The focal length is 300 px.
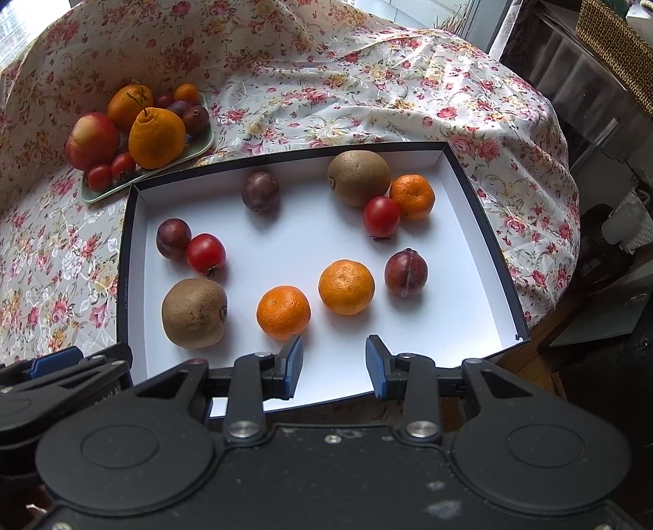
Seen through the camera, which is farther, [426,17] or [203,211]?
[426,17]

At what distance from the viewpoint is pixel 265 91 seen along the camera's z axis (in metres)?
0.366

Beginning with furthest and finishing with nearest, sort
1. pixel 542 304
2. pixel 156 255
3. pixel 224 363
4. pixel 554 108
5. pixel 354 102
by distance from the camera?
pixel 554 108 → pixel 354 102 → pixel 542 304 → pixel 156 255 → pixel 224 363

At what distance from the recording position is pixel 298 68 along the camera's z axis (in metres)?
0.390

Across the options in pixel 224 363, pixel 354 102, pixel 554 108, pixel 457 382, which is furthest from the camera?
pixel 554 108

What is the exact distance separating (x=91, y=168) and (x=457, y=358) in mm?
440

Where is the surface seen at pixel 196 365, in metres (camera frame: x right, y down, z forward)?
(-0.042, 0.030, 0.082)

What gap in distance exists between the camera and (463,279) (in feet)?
0.886

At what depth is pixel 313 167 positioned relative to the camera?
284 millimetres

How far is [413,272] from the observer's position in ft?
0.770

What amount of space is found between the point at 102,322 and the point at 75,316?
42mm

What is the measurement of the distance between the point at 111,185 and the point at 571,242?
582 millimetres

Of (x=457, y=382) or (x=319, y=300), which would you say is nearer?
(x=457, y=382)

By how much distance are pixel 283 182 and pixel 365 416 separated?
22.7 cm

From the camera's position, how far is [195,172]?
0.827 feet

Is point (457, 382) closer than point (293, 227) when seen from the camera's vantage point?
Yes

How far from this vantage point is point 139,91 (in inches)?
10.90

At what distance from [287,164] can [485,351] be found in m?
0.252

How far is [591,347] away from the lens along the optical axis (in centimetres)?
50.5

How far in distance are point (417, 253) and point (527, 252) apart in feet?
0.493

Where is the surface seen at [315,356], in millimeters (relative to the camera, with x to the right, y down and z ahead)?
(-15, 71, 234)

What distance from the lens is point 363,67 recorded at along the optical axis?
396 mm

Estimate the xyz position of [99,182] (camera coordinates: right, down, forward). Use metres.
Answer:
(-0.272, -0.097, 0.264)
